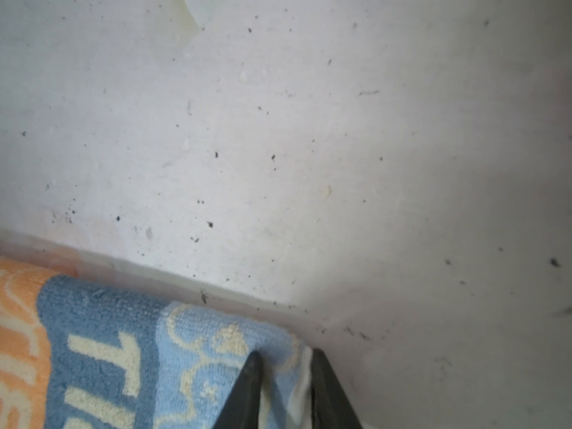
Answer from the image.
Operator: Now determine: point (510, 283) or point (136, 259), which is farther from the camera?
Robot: Point (136, 259).
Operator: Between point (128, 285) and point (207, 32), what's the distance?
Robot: ~11.9 cm.
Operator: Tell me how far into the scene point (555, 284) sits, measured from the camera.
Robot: ~7.8 cm.
